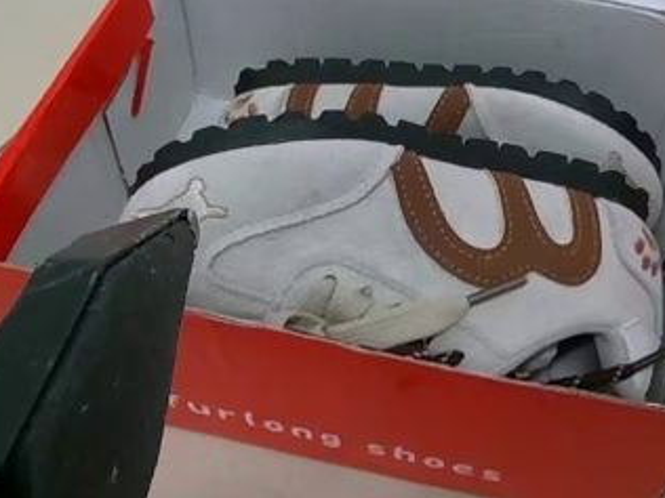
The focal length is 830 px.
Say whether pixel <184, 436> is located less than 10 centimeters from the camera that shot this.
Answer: No
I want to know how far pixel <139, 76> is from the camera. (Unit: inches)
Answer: 11.4 inches
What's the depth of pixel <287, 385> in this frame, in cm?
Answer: 22.5 centimeters
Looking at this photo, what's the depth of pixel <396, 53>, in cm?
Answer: 30.4 centimeters
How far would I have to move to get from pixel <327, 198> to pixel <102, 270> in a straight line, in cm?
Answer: 14.7 centimeters
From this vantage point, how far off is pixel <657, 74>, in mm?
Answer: 277 millimeters
